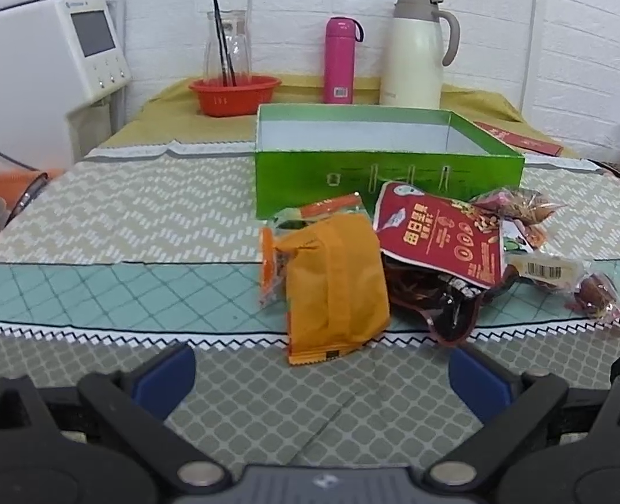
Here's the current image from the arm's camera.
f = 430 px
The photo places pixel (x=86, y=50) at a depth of 663 mm.
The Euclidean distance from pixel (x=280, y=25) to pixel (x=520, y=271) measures 771 mm.
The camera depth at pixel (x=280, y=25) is 834 mm.
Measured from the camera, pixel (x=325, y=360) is 254 mm away.
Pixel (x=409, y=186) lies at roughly 382 mm from the camera.
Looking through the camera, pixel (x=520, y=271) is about 294 mm away.
